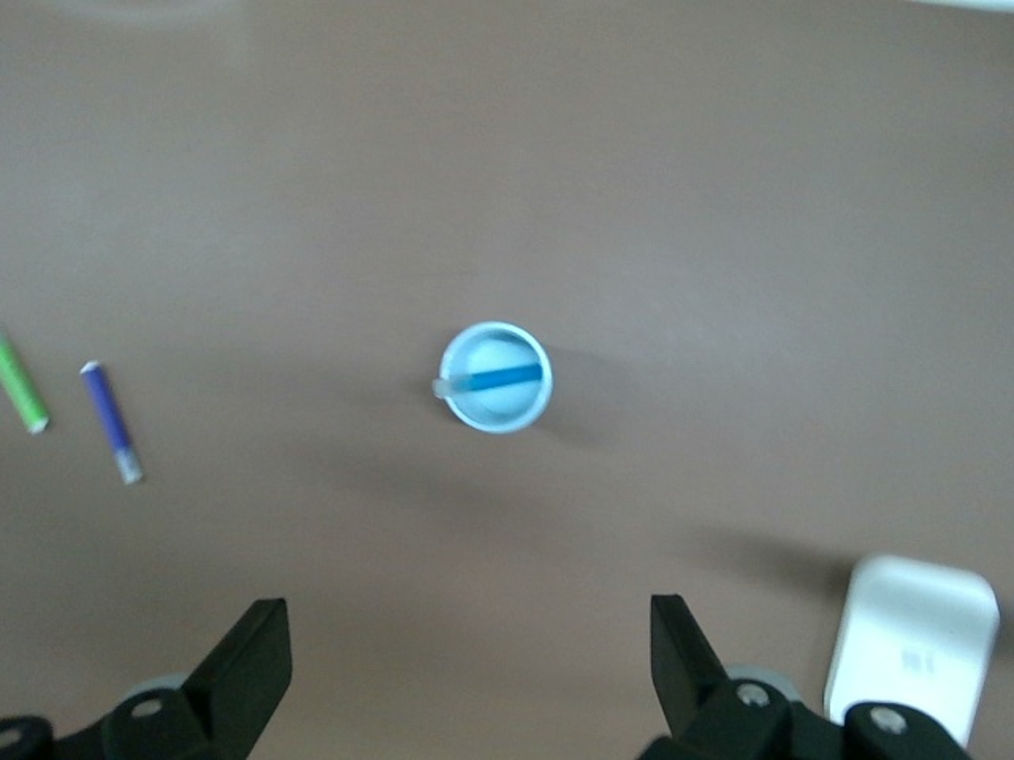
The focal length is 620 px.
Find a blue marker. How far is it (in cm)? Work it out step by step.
Pixel: (92, 376)
Edges: (88, 363), (135, 481)
Size in pixels = √((135 − 88)² + (481 − 363)²) = 127 px
Actual size ≈ 13.4 cm
Distance from the camera = focal length × actual size ÷ size in pixels = 620 × 13.4 ÷ 127 = 65.4 cm
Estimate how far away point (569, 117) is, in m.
0.577
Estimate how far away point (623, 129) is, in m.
0.572
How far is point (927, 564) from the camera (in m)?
0.559
